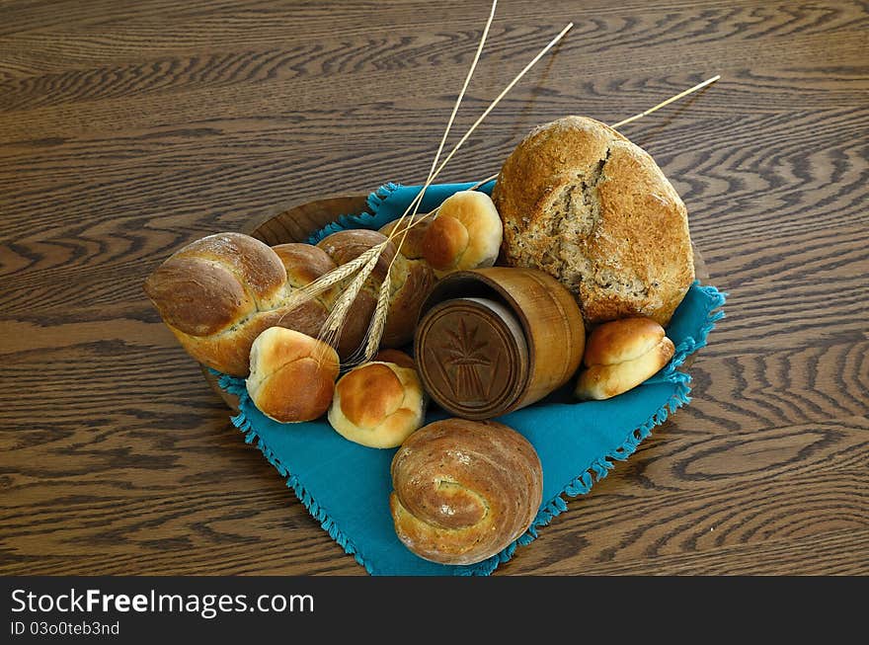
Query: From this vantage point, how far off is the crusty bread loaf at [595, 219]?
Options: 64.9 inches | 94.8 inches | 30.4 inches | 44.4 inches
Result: 44.4 inches
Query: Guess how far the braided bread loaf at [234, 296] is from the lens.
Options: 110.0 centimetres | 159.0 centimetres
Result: 110.0 centimetres
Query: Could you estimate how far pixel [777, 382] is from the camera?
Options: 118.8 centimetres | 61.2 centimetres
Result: 118.8 centimetres
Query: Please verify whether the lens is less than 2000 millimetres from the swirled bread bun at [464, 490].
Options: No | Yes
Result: Yes
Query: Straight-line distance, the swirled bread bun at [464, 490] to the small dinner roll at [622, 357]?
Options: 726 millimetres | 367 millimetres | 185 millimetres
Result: 185 millimetres
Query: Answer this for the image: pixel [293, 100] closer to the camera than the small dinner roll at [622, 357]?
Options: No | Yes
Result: No
